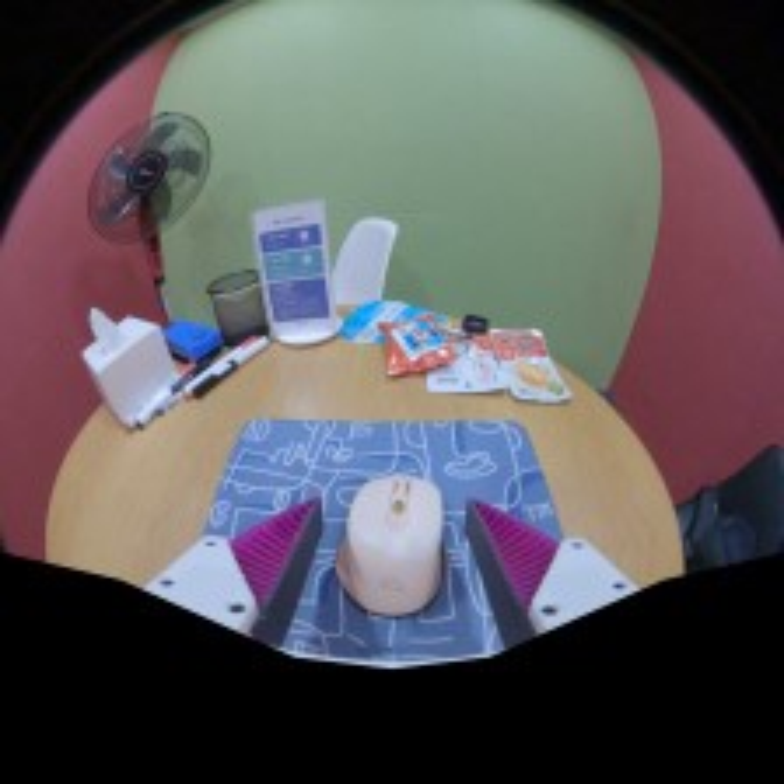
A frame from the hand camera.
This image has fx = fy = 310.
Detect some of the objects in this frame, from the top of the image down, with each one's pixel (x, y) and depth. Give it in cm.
white sign stand: [292, 243], 35.3 cm
white chair: [358, 274], 82.8 cm
black mesh pen holder: [239, 309], 40.0 cm
blue plastic packet: [362, 327], 46.9 cm
blue whiteboard eraser: [190, 341], 37.1 cm
orange snack packet: [414, 348], 38.1 cm
marker pen: [243, 351], 39.4 cm
blue patterned mouse pad: [271, 467], 26.1 cm
beige computer mouse: [390, 561], 16.4 cm

